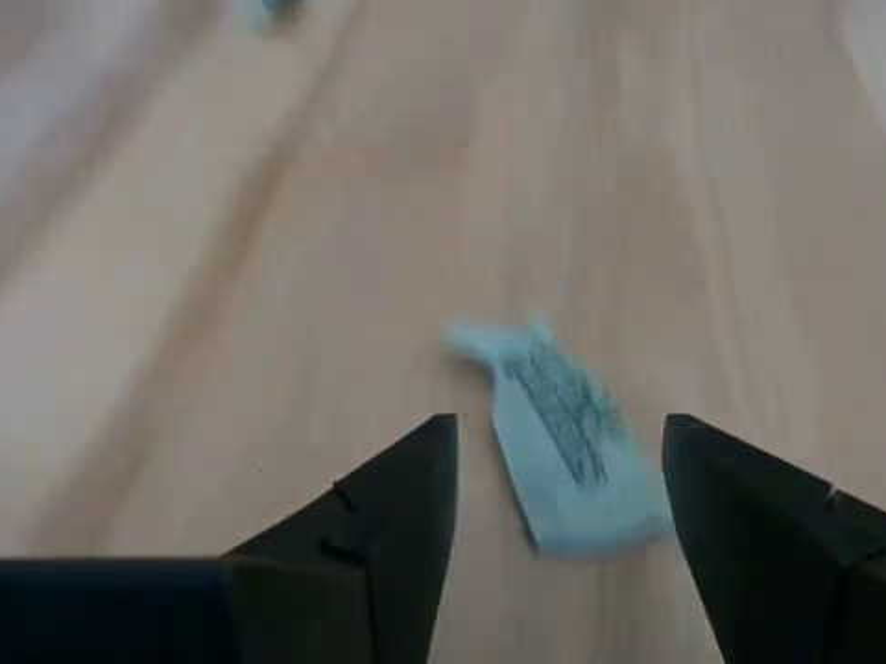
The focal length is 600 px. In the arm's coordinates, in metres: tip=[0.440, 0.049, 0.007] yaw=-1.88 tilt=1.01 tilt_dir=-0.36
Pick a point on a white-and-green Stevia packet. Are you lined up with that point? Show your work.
White-and-green Stevia packet: at (558, 443)
Spot straight below the gripper: (550, 463)
Error right in the picture ≈ 0.002 m
Error up in the picture ≈ 0.005 m
Picture right, in the arm's axes = (cos(yaw), sin(yaw)) = (cos(-1.88), sin(-1.88)) = (-0.304, -0.953)
Picture up, in the arm's axes = (-sin(yaw), cos(yaw)) = (0.953, -0.304)
Move = error right · picture right + error up · picture up = 0.002 · (-0.304, -0.953) + 0.005 · (0.953, -0.304) = (0.004, -0.003) m
Goal = tip + move = (0.440, 0.049) + (0.004, -0.003) = (0.444, 0.046) m
Length of the move = √(0.004² + (-0.003)²) = 0.005 m
Lined up (within 0.02 m)? 0.005 < 0.02, so yes
